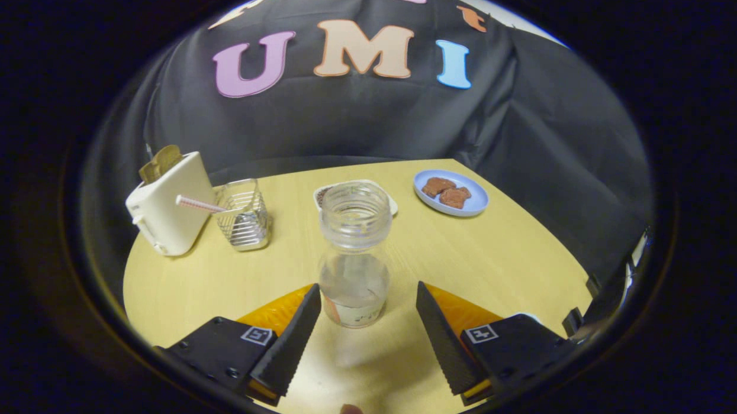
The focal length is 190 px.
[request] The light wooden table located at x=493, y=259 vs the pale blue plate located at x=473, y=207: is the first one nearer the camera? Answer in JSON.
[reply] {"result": true}
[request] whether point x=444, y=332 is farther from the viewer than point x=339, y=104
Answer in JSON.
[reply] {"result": false}
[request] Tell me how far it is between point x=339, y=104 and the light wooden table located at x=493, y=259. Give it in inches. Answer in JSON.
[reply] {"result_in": 25.6}
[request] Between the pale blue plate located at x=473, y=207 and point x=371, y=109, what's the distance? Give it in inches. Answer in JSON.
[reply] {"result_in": 19.3}
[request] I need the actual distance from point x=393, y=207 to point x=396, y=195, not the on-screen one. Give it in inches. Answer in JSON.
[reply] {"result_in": 3.0}
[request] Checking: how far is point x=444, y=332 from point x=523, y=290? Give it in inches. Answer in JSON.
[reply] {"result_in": 10.4}
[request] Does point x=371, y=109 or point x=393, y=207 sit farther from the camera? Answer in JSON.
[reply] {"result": "point x=371, y=109"}
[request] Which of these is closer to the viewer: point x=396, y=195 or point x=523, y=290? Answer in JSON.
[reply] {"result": "point x=523, y=290"}
